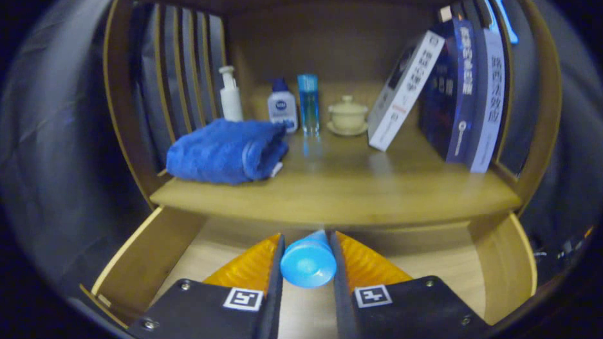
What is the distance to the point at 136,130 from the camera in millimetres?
225

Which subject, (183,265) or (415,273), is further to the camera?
(183,265)

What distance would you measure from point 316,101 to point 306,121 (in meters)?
0.054

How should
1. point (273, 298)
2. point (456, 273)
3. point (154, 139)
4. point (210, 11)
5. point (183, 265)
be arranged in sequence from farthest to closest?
point (154, 139) > point (210, 11) > point (183, 265) > point (456, 273) > point (273, 298)

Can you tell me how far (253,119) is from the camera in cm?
52.1

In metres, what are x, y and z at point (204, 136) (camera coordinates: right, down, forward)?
(-0.156, -0.059, 0.310)

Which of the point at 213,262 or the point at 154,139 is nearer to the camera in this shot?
the point at 213,262

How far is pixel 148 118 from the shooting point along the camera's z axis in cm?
55.2

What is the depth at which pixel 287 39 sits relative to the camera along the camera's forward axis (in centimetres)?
39.9

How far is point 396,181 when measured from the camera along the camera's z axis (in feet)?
0.856

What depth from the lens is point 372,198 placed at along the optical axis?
236 mm

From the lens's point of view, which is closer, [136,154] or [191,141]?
[136,154]

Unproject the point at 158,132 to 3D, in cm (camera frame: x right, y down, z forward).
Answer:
(-48.0, -13.1, 57.9)

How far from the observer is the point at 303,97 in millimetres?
394

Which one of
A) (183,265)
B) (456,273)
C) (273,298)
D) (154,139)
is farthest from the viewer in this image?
(154,139)

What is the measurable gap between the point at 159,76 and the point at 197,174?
0.194m

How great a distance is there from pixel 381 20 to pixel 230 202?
51.8cm

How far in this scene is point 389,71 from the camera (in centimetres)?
40.6

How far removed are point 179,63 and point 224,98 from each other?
13.8 cm

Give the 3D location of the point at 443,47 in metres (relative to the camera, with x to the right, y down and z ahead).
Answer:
(0.229, -0.221, 0.223)

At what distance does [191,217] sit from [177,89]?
0.837ft

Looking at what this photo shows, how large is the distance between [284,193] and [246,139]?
98mm

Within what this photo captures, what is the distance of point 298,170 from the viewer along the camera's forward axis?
12.24 inches
